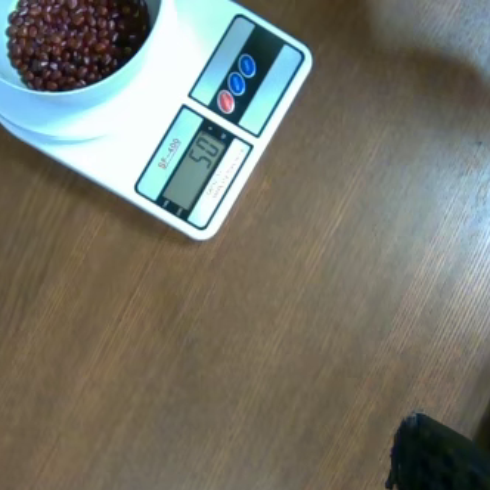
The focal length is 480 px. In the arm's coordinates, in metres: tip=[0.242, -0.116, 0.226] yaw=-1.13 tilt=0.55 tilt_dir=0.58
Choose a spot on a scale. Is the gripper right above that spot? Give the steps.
Scale: at (168, 139)
Where the gripper would land: (205, 347)
Offset right in the picture ~ -0.025 m
Offset up in the picture ~ 0.139 m
Picture right, in the arm's axes = (cos(yaw), sin(yaw)) = (cos(-1.13), sin(-1.13)) = (0.427, -0.904)
Picture up, in the arm's axes = (-sin(yaw), cos(yaw)) = (0.904, 0.427)
Move = offset right * picture right + offset up * picture up = -0.025 * (0.427, -0.904) + 0.139 * (0.904, 0.427) = (0.115, 0.082) m
Goal = tip + move = (0.242, -0.116) + (0.115, 0.082) = (0.357, -0.034) m
Distance to move = sqrt(0.115**2 + 0.082**2) = 0.141 m
Lined up (within 0.02 m)? 0.141 >= 0.02, so no
